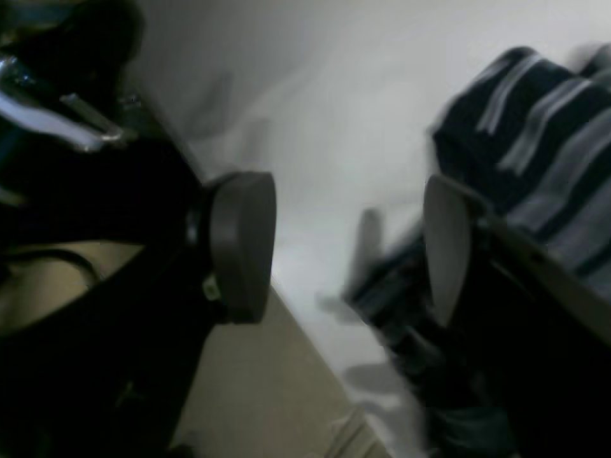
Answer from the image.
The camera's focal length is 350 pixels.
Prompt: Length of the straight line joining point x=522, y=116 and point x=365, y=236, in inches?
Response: Roughly 5.6 in

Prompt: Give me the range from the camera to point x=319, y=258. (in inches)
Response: Roughly 12.7 in

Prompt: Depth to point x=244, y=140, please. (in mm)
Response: Roughly 390 mm

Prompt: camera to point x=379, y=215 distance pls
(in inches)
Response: Roughly 11.0 in

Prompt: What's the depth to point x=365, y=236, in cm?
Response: Roughly 28.8 cm

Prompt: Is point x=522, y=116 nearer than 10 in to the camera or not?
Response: Yes

